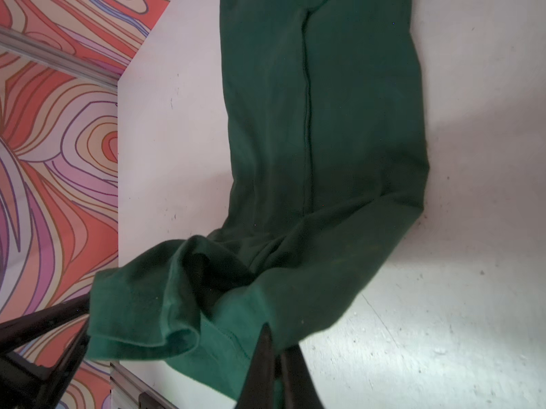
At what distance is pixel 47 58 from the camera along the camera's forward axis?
0.59 m

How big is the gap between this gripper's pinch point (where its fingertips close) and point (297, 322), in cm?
1.1

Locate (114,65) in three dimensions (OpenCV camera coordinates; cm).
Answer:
(-45.6, -37.5, 66.7)

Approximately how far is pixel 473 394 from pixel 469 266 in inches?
3.01

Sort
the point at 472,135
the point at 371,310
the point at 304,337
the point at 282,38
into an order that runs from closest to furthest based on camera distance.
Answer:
the point at 304,337
the point at 472,135
the point at 371,310
the point at 282,38

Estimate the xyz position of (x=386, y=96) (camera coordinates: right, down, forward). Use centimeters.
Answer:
(9.1, -8.2, 18.3)

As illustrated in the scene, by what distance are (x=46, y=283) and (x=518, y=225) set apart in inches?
31.56

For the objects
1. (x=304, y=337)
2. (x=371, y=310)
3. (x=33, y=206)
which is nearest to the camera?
(x=304, y=337)

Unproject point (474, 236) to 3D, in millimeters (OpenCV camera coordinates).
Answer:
(133, 20, 149)

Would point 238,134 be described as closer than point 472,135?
No

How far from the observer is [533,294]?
0.13 metres

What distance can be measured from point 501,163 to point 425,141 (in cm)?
4.5

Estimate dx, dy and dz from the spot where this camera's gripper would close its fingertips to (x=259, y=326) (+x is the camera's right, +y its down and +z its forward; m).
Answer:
(-0.006, 0.001, 0.009)

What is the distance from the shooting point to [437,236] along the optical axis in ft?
0.53

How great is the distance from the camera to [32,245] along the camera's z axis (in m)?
0.53

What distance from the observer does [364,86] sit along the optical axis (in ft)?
0.63

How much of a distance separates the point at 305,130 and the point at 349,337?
182mm

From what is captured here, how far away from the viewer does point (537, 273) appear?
13.1 cm

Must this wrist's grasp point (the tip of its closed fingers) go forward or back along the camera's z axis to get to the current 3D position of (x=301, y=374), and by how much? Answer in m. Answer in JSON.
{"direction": "back", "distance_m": 0.029}

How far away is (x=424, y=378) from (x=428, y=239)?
0.09 m

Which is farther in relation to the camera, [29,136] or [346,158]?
[29,136]

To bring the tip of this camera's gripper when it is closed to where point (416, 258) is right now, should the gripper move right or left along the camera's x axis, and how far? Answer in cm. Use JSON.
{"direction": "right", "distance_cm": 10.7}

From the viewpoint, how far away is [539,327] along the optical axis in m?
0.13

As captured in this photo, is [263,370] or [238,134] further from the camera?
[238,134]

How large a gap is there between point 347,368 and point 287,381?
175mm

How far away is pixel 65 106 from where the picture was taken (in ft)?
2.02

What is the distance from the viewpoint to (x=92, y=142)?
0.65m
